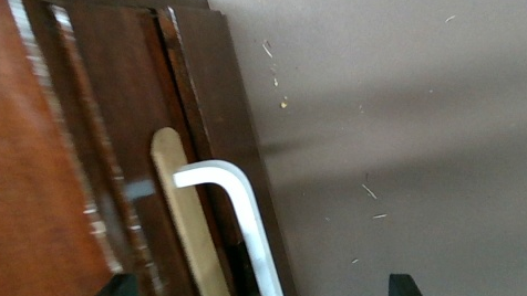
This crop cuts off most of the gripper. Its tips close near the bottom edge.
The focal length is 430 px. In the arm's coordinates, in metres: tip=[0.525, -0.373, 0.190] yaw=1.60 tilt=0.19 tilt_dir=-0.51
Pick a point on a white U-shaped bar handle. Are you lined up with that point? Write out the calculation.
White U-shaped bar handle: pixel (218, 172)
Going straight down, the gripper lands at: (301, 138)
Gap right in the image ≈ -0.026 m
Gap up in the image ≈ 0.031 m (measured parallel to the ground, though from here the point appears below the landing spot)
Image right, in the arm's axes = (cos(yaw), sin(yaw)) = (cos(1.60), sin(1.60)) = (-0.029, 1.000)
Image up, in the arm's axes = (-sin(yaw), cos(yaw)) = (-1.000, -0.029)
Move = gap right * image right + gap up * image up = -0.026 * (-0.029, 1.000) + 0.031 * (-1.000, -0.029) = (-0.030, -0.027) m
Target = tip + move = (0.525, -0.373) + (-0.030, -0.027) = (0.495, -0.400) m
Distance to move = sqrt((-0.030)^2 + (-0.027)^2) = 0.040 m
Lined up (within 0.02 m)? 0.040 >= 0.02, so no
